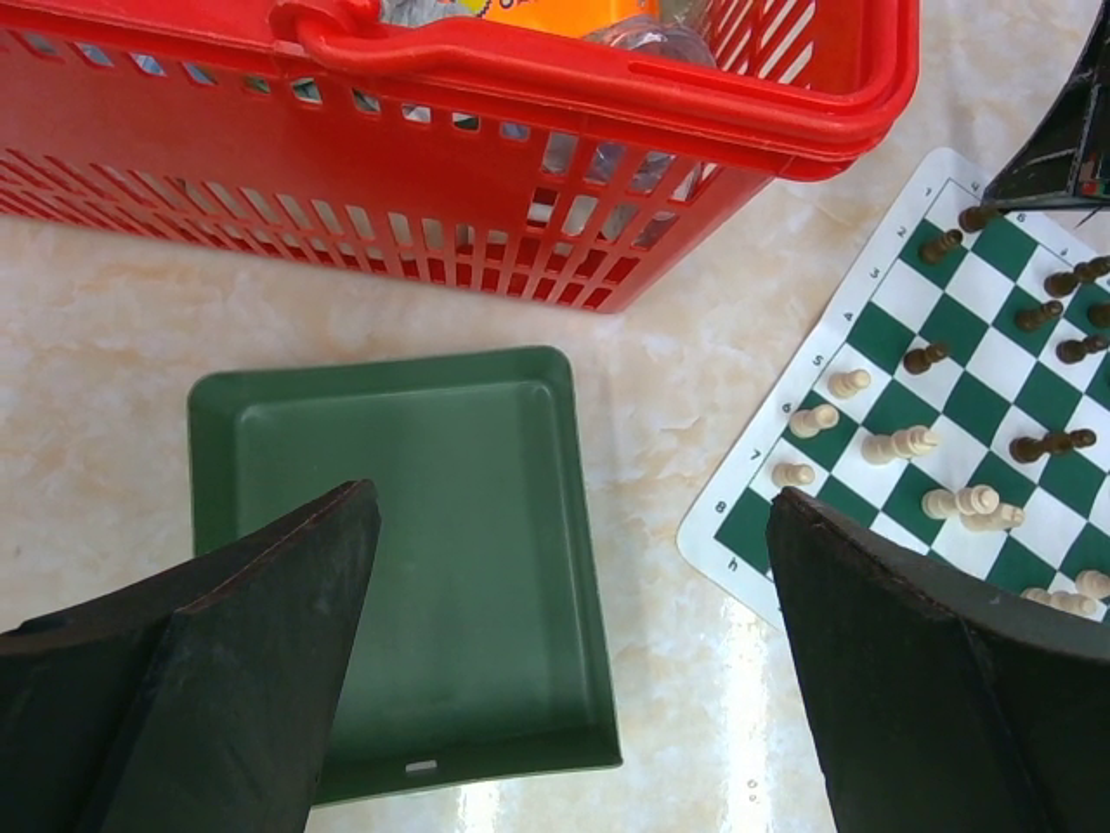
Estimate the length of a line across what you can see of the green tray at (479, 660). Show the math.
Physical size ≈ 20.2 cm
Opposite edges: (370, 364), (425, 786)
Size in the image = sqrt((425 - 370)^2 + (786 - 364)^2) = 426 px
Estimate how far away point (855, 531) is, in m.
0.113
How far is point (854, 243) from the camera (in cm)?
43.5
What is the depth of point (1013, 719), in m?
0.066
